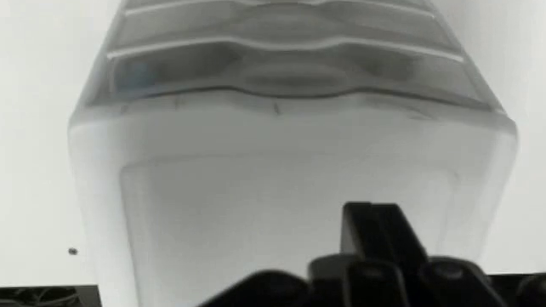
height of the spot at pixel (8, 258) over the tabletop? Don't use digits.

zero centimetres

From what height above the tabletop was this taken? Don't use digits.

thirty-eight centimetres

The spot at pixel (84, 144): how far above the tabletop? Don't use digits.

seventeen centimetres

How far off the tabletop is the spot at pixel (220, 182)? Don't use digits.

seventeen centimetres

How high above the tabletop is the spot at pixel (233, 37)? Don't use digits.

twelve centimetres

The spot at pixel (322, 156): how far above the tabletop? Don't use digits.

eighteen centimetres

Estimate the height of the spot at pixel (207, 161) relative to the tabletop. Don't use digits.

seventeen centimetres

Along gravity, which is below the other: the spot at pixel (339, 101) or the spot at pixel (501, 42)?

the spot at pixel (501, 42)

